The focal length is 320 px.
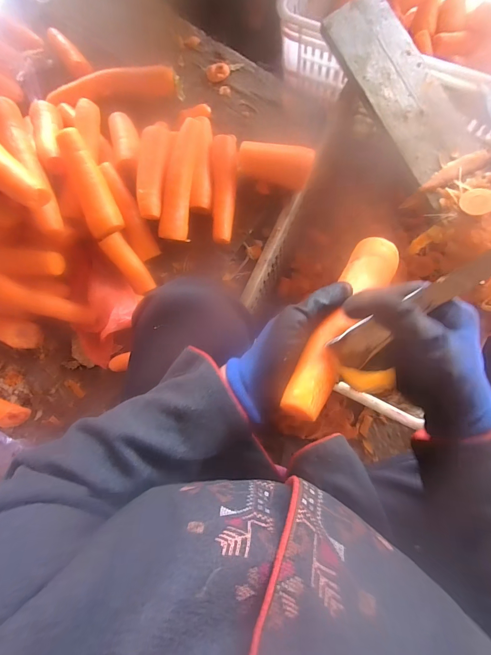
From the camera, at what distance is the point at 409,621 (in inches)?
7.22

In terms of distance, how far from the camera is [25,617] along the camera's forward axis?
13.2cm

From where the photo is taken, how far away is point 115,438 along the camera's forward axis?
0.877ft

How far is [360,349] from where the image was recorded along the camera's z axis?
0.274 metres

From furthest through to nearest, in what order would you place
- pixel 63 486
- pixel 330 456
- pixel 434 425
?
pixel 330 456
pixel 434 425
pixel 63 486

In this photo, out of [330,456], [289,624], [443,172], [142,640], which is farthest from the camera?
[443,172]

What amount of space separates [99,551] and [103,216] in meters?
0.414

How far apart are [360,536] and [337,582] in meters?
0.045

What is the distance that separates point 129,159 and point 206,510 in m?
0.489

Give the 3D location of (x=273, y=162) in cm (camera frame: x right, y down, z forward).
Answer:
(4.3, -24.9, 47.7)

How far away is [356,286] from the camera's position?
314 mm

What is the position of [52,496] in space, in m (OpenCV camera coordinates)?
(-0.146, 0.128, 0.239)

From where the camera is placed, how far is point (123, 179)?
484mm

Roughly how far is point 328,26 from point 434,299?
1.672ft

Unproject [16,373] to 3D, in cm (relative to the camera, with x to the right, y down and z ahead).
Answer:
(-38.2, 7.6, 52.8)

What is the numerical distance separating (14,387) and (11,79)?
505 millimetres

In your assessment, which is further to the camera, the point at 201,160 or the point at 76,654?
the point at 201,160

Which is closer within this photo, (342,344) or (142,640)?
(142,640)

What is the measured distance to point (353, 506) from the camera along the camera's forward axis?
0.353m

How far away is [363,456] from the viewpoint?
74.4cm

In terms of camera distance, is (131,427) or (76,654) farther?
(131,427)

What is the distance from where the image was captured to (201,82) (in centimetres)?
52.2
